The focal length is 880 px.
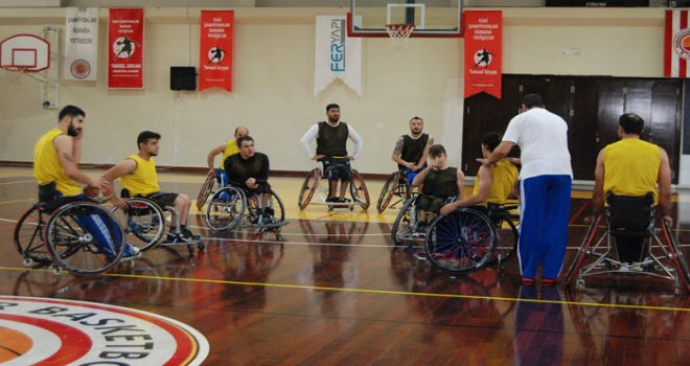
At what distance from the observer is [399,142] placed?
33.7 feet

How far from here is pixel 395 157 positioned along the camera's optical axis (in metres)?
10.1

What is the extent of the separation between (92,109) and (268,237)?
1021 cm

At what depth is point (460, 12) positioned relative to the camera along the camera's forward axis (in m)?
12.4

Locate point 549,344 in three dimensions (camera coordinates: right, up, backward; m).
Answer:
(0.98, -0.77, -4.18)

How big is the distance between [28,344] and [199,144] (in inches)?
510

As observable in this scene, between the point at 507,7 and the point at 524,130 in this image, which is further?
the point at 507,7

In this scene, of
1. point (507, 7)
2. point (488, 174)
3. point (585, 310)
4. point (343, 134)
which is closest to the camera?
point (585, 310)

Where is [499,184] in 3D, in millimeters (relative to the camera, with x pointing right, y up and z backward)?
(1114, -11, -6332)

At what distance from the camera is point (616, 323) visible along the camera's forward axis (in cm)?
466

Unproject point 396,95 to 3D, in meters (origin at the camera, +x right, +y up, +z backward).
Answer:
(0.95, 1.60, -16.02)

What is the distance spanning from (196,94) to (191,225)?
26.9 feet

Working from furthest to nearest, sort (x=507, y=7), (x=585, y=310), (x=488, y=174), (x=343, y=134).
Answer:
(x=507, y=7) > (x=343, y=134) > (x=488, y=174) > (x=585, y=310)

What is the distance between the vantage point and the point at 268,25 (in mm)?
16328

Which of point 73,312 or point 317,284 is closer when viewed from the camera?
point 73,312

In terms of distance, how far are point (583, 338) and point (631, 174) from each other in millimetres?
1595

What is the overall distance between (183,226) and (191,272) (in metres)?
0.95

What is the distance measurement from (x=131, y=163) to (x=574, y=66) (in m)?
10.5

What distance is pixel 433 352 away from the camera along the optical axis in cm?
402

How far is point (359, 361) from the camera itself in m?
3.86

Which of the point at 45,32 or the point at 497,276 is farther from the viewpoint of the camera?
the point at 45,32

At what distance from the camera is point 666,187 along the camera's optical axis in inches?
220

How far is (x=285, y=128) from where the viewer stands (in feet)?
54.1
